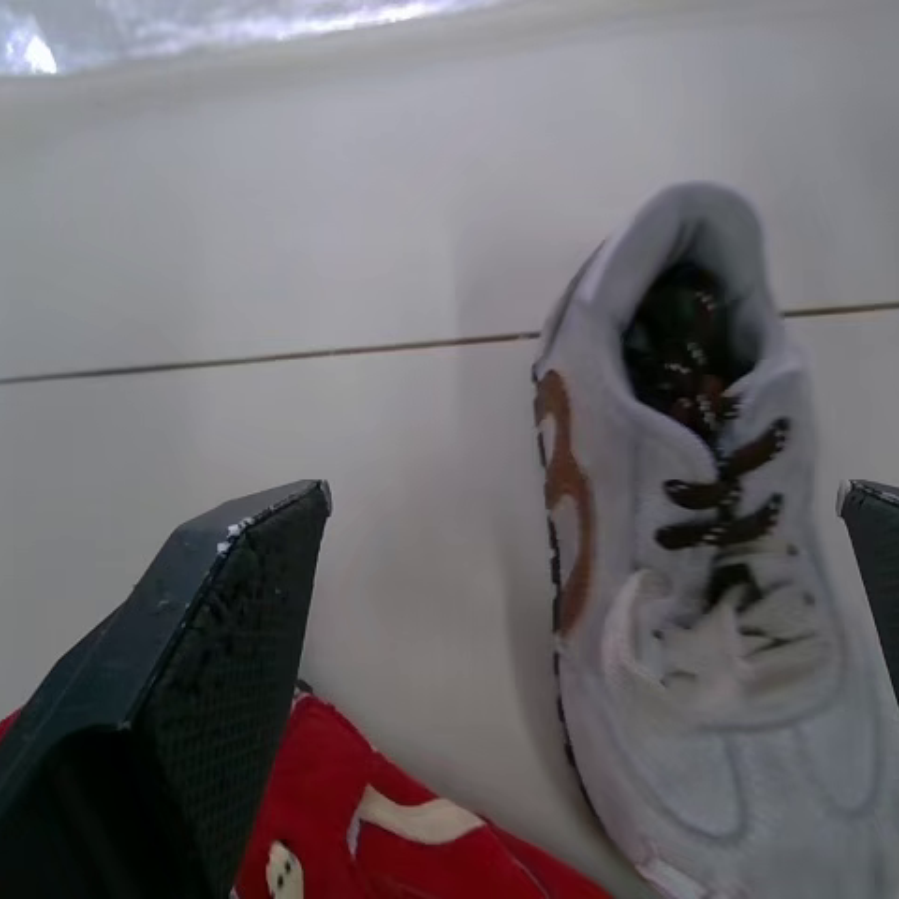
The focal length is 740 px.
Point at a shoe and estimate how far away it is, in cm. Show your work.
Position in the image: (733, 750)
Opposite edges: (557, 595), (814, 533)
Apparent span = sqrt((814 - 557)^2 + (595 - 533)^2) = 264 px
Physical span ≈ 6.1 cm
Depth = focal length * physical span / apparent span = 740 * 6.1 / 264 = 17.1 cm
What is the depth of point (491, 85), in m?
0.240
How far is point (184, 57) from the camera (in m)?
0.249
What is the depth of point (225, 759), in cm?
6.7
